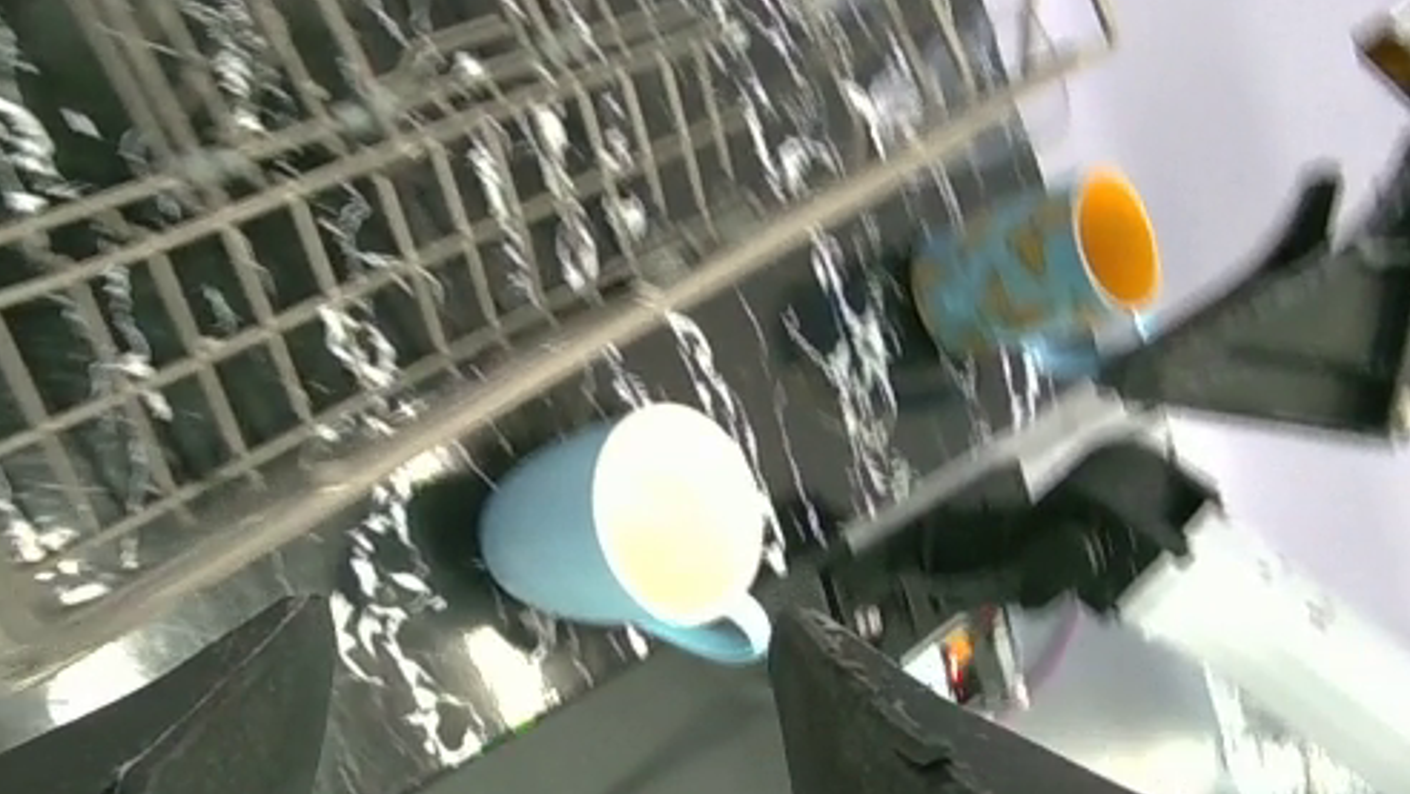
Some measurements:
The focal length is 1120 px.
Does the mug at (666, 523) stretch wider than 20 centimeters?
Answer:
No.
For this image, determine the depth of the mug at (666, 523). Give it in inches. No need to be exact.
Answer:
Around 18 inches.
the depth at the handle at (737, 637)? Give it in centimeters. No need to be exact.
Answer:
Around 47 centimeters.
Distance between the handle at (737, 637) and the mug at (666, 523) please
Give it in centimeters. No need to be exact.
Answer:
Around 6 centimeters.
